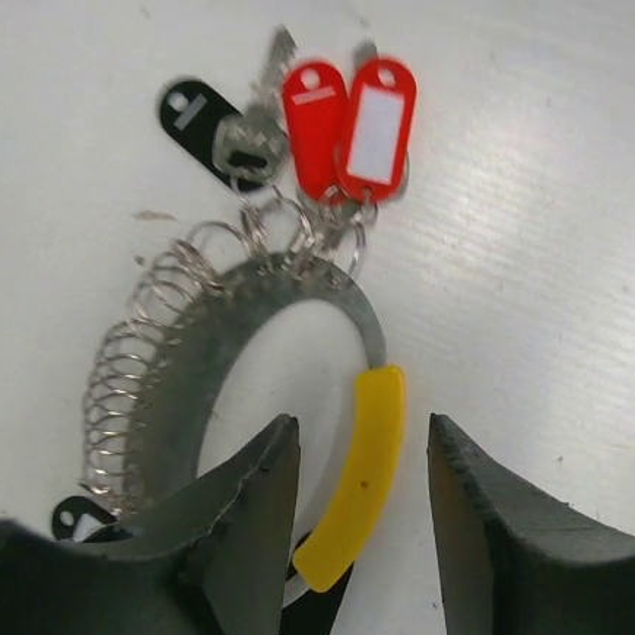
How much more must the gripper move forward for its fingers to be level with the black-tagged key at (197, 114)?
Answer:
10.8 centimetres
sideways move needed to align with the black-tagged key at (197, 114)?
Answer:
6.0 centimetres to the left
